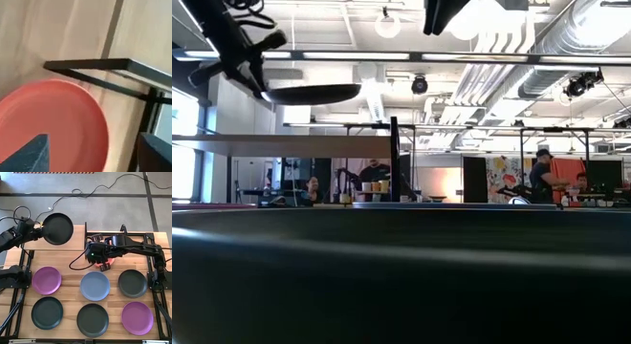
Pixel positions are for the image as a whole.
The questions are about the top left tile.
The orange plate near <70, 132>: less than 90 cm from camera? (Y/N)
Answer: Y.
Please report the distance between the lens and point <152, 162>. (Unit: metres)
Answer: ~0.091 m.
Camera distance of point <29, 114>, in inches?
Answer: ~15.1 in.
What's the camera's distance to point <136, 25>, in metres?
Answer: ~0.287 m.
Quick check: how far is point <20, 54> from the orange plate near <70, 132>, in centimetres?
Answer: ~13.5 cm.
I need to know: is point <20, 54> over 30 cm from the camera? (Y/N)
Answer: Y.
